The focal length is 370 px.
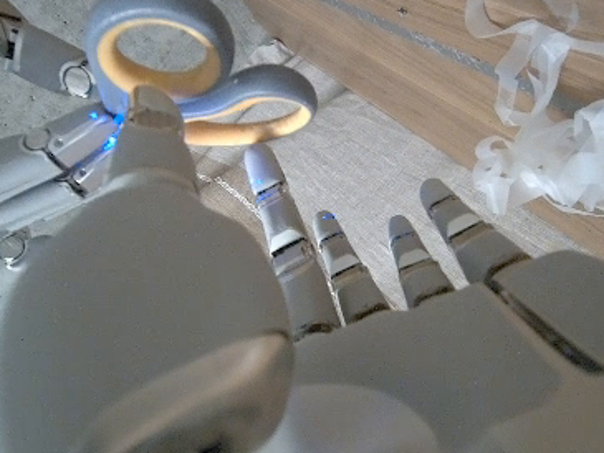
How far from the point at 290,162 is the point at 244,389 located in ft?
2.521

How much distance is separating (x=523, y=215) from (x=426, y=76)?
241 mm

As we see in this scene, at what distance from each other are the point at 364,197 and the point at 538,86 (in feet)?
1.388

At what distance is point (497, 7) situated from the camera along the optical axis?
0.266 meters

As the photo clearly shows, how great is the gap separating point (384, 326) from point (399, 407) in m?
0.015

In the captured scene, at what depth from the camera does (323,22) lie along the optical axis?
0.586 meters

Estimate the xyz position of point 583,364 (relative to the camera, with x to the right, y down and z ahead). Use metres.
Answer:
(0.043, 0.019, 0.054)

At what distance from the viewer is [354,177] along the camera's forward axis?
2.300 ft

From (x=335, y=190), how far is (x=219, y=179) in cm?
31.8

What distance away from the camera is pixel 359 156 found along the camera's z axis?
71.3cm

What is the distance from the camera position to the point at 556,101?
0.294 m

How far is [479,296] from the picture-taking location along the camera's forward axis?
68mm

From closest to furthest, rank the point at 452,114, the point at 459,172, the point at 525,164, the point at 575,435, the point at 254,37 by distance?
the point at 575,435 < the point at 525,164 < the point at 452,114 < the point at 459,172 < the point at 254,37

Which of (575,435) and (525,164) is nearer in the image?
(575,435)

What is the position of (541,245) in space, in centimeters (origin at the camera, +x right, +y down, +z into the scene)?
(33.6, 2.4, 49.4)

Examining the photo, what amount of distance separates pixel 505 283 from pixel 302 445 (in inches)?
1.89

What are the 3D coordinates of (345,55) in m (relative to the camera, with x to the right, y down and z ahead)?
(0.077, -0.273, 0.630)

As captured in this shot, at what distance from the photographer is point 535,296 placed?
0.215 ft

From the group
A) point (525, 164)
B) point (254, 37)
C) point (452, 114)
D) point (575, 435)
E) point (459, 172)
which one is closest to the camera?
point (575, 435)

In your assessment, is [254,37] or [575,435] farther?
[254,37]

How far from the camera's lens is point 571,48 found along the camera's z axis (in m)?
0.240

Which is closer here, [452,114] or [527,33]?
[527,33]

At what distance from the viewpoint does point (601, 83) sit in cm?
24.5
